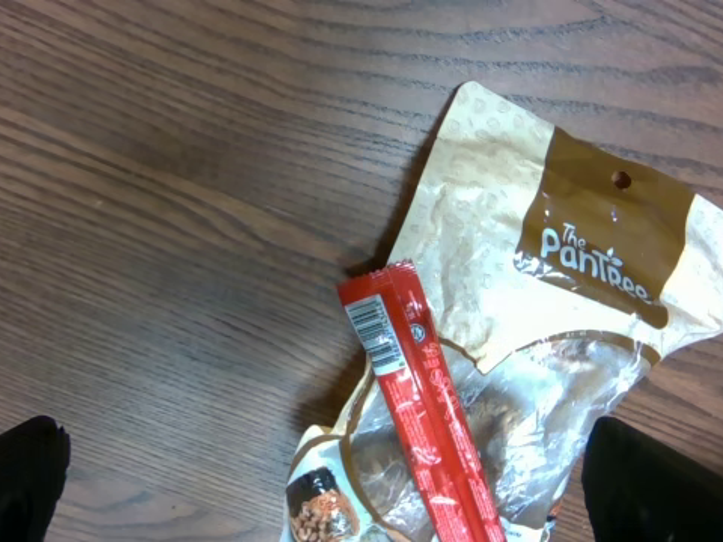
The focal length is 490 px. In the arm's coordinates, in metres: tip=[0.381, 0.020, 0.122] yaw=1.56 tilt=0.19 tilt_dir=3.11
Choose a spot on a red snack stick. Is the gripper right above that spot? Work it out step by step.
Red snack stick: at (383, 295)
Going straight down, the gripper lands at: (312, 272)
Error right in the image ≈ 0.029 m
Error up in the image ≈ -0.005 m
Image right, in the arm's axes = (cos(yaw), sin(yaw)) = (cos(1.56), sin(1.56)) = (0.011, 1.000)
Image up, in the arm's axes = (-sin(yaw), cos(yaw)) = (-1.000, 0.011)
Move = error right × image right + error up × image up = 0.029 × (0.011, 1.000) + (-0.005) × (-1.000, 0.011) = (0.005, 0.029) m
Target = tip + move = (0.381, 0.020) + (0.005, 0.029) = (0.386, 0.049) m
Length of the move = √(0.005² + 0.029²) = 0.029 m
Lined up (within 0.02 m)? 0.029 ≥ 0.02, so no
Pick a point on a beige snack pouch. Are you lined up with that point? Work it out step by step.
Beige snack pouch: at (583, 264)
Going straight down, the gripper lands at: (312, 272)
Error right in the image ≈ 0.108 m
Error up in the image ≈ 0.011 m
Image right, in the arm's axes = (cos(yaw), sin(yaw)) = (cos(1.56), sin(1.56)) = (0.011, 1.000)
Image up, in the arm's axes = (-sin(yaw), cos(yaw)) = (-1.000, 0.011)
Move = error right × image right + error up × image up = 0.108 × (0.011, 1.000) + 0.011 × (-1.000, 0.011) = (-0.010, 0.108) m
Target = tip + move = (0.381, 0.020) + (-0.010, 0.108) = (0.371, 0.128) m
Length of the move = √((-0.010)² + 0.108²) = 0.108 m
Lined up (within 0.02 m)? 0.108 ≥ 0.02, so no
